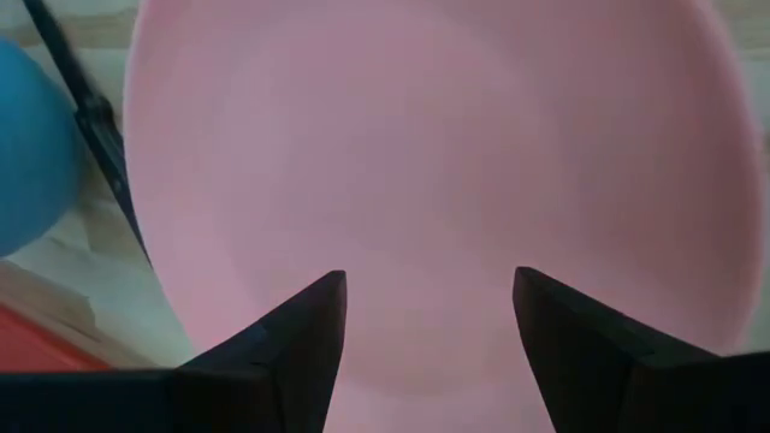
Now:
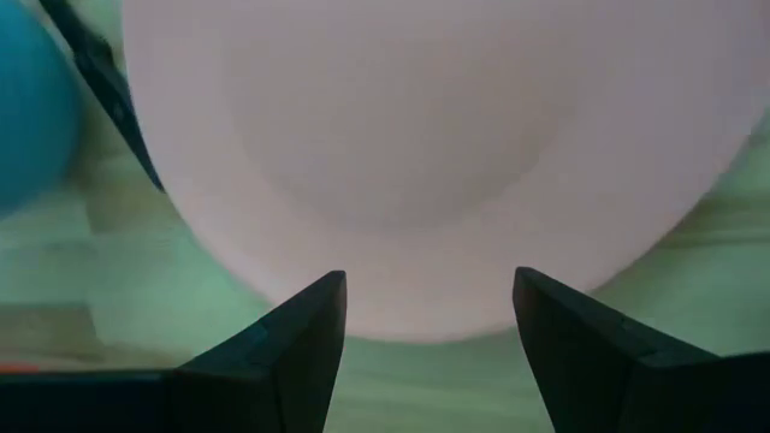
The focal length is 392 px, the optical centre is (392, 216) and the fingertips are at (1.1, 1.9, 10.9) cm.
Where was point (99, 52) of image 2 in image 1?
[100, 117]
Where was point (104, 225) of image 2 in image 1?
[99, 246]
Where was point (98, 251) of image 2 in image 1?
[96, 264]
